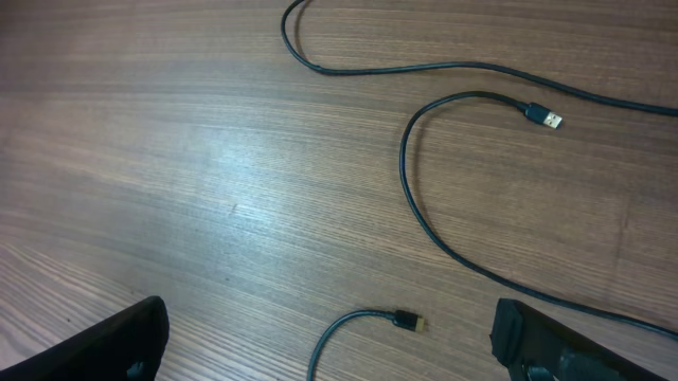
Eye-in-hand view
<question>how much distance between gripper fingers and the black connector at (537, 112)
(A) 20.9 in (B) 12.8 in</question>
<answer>B</answer>
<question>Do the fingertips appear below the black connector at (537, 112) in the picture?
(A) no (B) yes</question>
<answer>B</answer>
